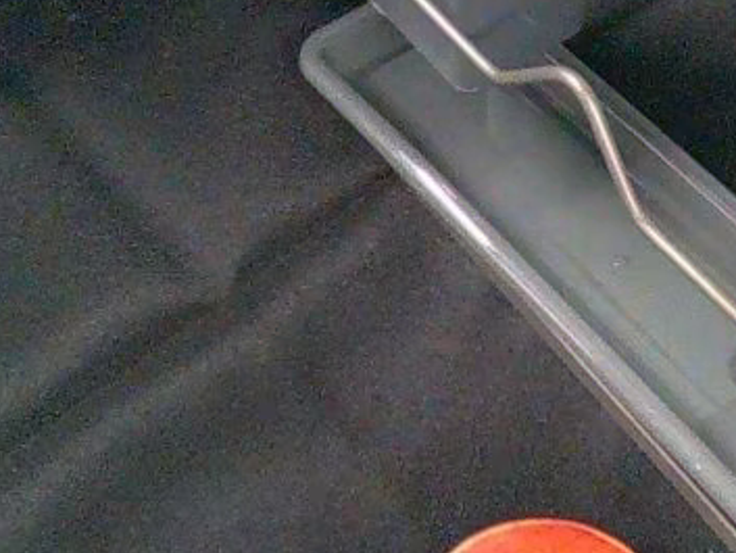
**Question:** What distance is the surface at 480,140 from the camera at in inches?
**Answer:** 10.1 in

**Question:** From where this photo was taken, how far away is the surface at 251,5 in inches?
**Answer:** 11.9 in

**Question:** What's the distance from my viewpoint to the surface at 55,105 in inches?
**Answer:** 11.3 in

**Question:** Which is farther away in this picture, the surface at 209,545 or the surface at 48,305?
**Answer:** The surface at 48,305

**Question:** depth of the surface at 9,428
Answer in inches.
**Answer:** 9.2 in

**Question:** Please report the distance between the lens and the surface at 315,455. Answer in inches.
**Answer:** 8.7 in

